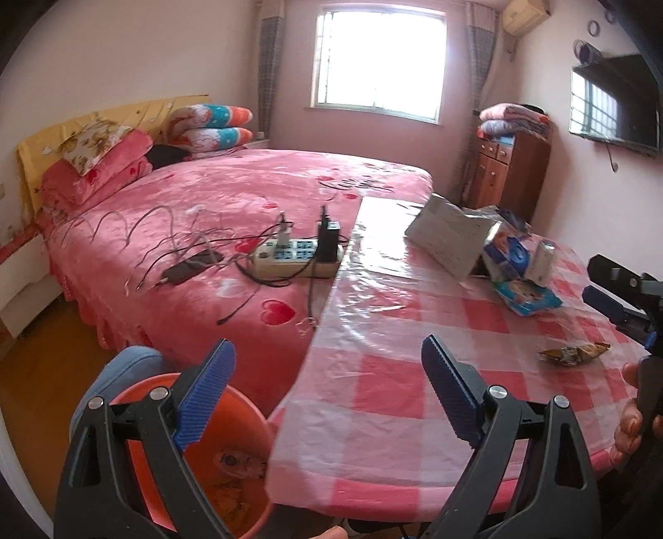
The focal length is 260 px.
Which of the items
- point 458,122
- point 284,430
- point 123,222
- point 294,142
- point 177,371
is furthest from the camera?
point 294,142

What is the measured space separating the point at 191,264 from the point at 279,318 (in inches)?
10.35

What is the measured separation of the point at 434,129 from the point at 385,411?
106.77 inches

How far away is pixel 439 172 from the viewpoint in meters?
2.359

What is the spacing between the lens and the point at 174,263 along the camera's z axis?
1.560ft

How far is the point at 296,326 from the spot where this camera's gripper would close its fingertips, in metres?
0.218

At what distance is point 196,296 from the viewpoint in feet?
1.295

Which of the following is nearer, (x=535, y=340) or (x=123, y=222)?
(x=535, y=340)

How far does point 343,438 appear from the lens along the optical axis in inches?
5.76

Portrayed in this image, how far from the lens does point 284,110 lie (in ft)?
8.275

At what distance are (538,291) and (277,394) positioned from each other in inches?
14.88

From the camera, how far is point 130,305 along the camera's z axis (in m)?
0.402

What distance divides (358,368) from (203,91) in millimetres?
2745

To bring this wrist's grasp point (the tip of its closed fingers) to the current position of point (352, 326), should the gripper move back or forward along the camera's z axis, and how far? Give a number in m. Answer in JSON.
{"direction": "forward", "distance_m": 0.109}

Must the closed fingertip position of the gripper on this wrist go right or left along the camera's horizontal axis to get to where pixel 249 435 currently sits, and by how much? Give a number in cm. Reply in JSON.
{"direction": "left", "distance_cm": 9.0}

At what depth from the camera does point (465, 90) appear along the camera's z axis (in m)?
1.776

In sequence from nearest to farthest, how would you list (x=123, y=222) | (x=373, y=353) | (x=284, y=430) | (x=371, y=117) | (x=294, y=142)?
(x=284, y=430), (x=373, y=353), (x=123, y=222), (x=371, y=117), (x=294, y=142)

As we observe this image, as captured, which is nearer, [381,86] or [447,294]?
[447,294]

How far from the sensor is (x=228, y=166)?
125.7cm

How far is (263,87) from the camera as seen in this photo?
230.4cm

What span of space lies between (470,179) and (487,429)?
105.63 inches

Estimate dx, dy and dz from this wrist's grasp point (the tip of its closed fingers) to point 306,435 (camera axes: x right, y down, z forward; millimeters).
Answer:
(-14, 77, 16)

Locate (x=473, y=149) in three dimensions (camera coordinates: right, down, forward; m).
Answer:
(1.465, -1.225, 2.056)

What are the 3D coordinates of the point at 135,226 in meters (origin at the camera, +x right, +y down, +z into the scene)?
(-0.613, -0.142, 0.630)

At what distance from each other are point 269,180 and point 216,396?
1.016 m

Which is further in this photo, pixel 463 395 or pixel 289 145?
pixel 289 145

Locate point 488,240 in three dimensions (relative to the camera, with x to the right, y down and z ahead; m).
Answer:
(0.213, -0.041, 0.289)
